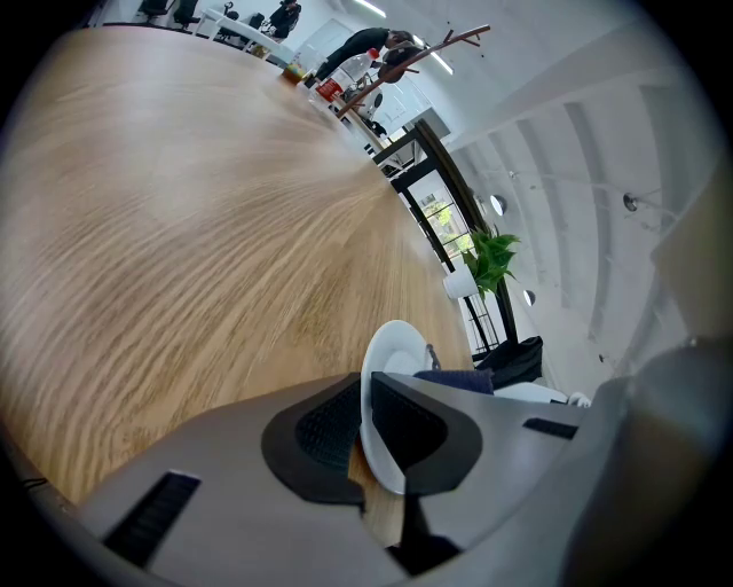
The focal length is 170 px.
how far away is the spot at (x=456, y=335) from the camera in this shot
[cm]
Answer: 42.4 cm.
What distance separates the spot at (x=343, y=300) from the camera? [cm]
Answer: 13.1 cm.
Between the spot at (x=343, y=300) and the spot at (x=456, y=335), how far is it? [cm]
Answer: 40.9 cm.
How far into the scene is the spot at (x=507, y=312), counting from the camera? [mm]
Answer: 879 mm.
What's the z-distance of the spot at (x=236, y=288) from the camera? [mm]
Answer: 73 mm.
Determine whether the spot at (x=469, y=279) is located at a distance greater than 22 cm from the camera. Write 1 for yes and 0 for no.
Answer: 1
